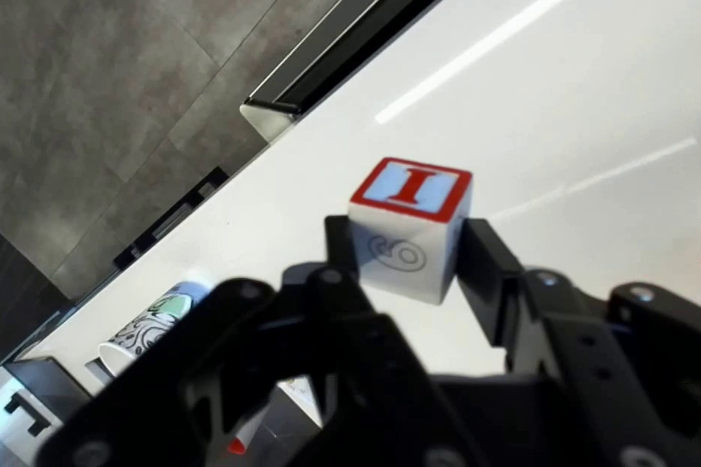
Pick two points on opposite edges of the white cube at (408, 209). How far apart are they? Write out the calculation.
Actual span ≈ 4.1 cm
Endpoints: (388, 290), (420, 163)
Apparent span = √((420 - 388)² + (290 - 163)²) = 131 px
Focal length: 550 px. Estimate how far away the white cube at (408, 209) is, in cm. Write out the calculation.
Depth = focal length · actual span / apparent span = 550 · 4.1 / 131 = 17.2 cm
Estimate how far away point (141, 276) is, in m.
0.653
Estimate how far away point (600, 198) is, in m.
0.294
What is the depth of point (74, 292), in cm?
329.3
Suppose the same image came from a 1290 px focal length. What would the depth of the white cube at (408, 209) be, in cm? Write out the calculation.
Depth = focal length · actual span / apparent span = 1290 · 4.1 / 131 = 40.4 cm
